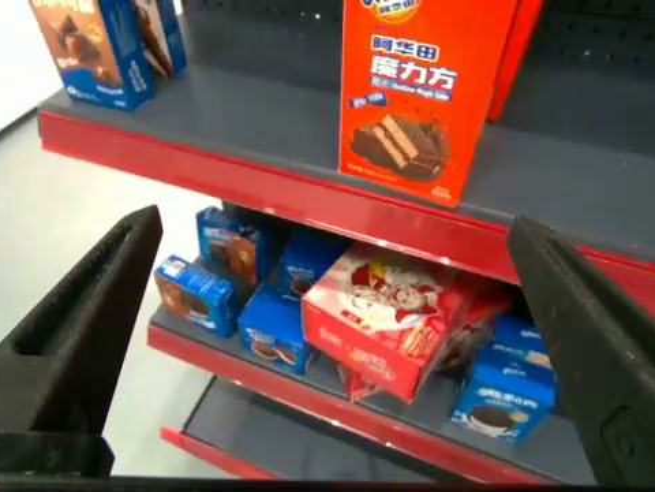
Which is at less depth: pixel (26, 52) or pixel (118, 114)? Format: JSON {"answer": "pixel (118, 114)"}
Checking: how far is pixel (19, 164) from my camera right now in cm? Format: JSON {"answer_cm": 206.6}
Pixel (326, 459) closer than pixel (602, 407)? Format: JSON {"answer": false}
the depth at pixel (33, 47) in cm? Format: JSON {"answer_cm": 233.6}
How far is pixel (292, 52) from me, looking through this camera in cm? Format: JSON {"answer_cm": 54.1}
